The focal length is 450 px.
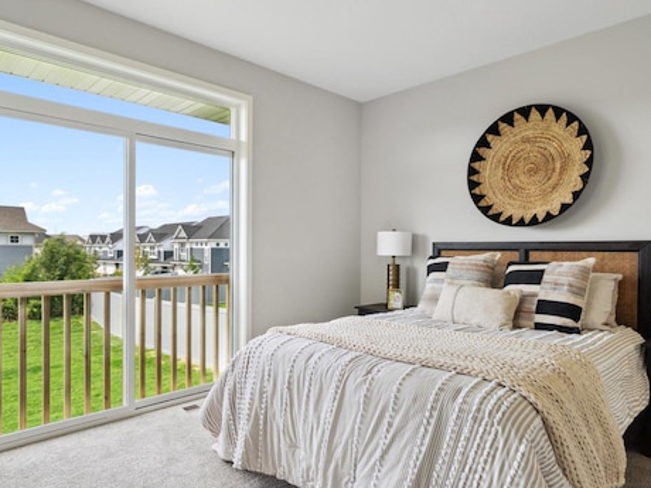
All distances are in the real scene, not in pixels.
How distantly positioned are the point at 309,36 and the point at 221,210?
149 cm

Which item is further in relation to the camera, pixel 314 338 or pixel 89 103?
pixel 89 103

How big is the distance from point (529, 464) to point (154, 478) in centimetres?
181

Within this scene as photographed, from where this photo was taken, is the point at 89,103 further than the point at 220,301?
No

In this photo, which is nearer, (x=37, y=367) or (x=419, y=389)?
(x=419, y=389)

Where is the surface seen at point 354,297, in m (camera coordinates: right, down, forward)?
(0.30, 0.55, 4.58)

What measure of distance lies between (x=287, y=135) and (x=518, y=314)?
2.41 metres

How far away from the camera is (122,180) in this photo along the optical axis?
10.2 feet

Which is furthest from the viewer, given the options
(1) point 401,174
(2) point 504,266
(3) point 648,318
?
(1) point 401,174

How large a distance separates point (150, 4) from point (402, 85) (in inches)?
87.8

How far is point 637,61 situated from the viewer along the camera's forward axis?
2.91 metres

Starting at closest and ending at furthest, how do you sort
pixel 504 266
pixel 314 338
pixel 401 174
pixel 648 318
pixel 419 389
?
pixel 419 389 → pixel 314 338 → pixel 648 318 → pixel 504 266 → pixel 401 174

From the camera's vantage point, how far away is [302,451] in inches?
77.8

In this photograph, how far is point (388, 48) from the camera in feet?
11.1

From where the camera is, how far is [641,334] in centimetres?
274

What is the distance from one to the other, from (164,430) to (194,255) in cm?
131

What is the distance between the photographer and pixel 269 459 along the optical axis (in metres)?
2.13

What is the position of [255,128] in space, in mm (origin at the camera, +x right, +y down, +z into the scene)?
(-581, -964, 3730)

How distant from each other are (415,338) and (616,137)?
6.80 ft

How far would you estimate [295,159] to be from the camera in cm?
403

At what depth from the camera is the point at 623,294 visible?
113 inches

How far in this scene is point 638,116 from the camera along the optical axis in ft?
9.52

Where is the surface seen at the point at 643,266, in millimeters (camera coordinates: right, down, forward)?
(2012, 144, 2795)
